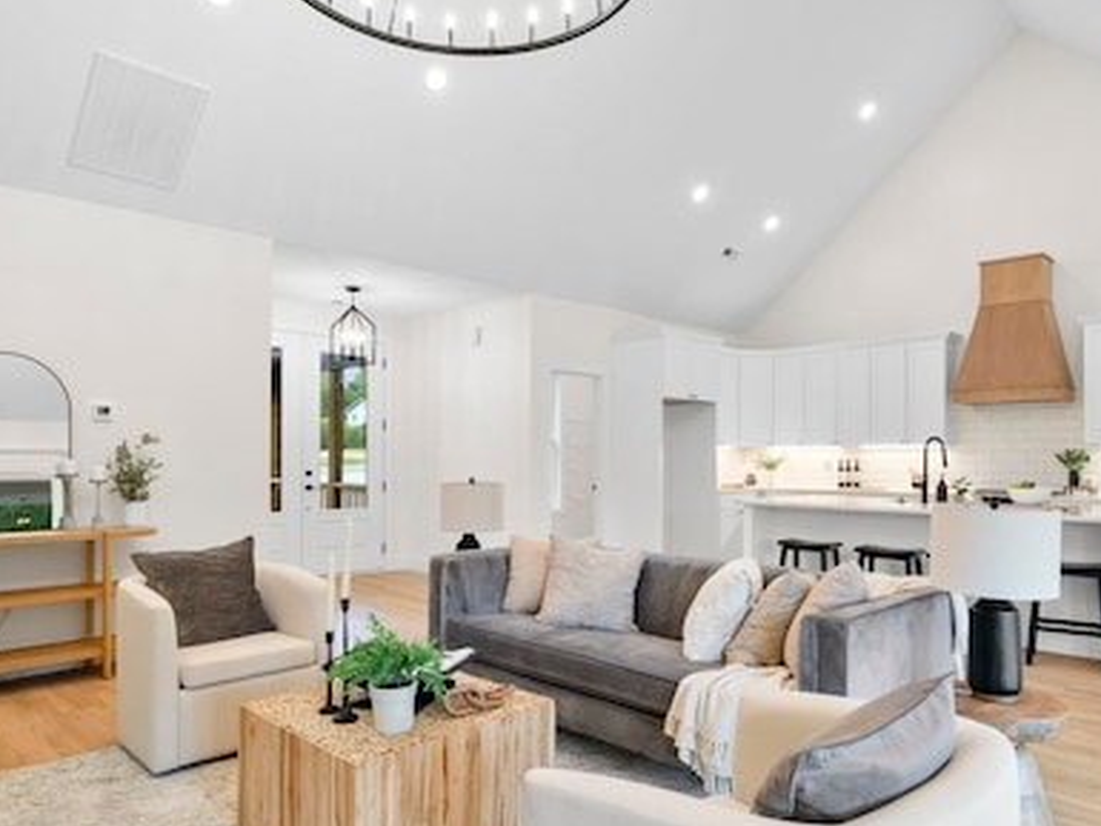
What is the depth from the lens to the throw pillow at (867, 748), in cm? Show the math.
Edge pixels: (751, 809), (955, 697)
Real span parallel to the image plane ~ 37.6 cm
Apparent span = sqrt((955 - 751)**2 + (809 - 697)**2) = 233 px
Focal length ~ 800 px
Depth = focal length * real span / apparent span = 800 * 37.6 / 233 = 129.1 cm
